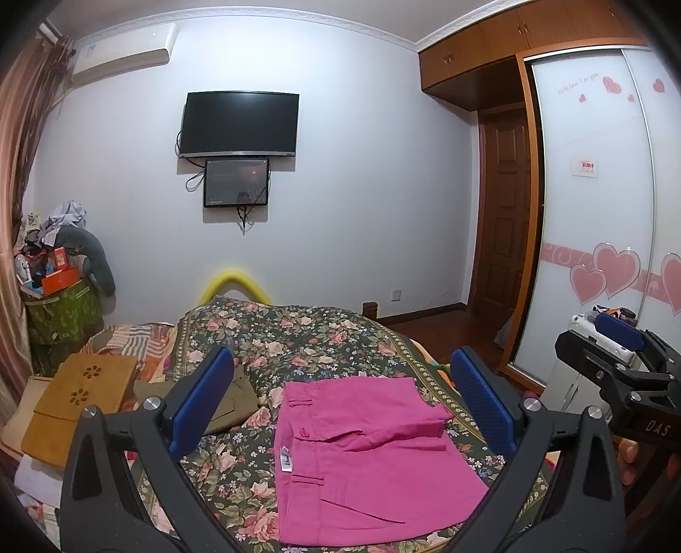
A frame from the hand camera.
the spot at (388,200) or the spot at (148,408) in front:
The spot at (148,408)
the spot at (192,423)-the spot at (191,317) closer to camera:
The spot at (192,423)
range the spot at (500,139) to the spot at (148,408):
104 inches
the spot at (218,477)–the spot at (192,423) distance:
16 inches
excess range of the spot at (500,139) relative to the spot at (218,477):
60 inches
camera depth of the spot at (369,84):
63 inches
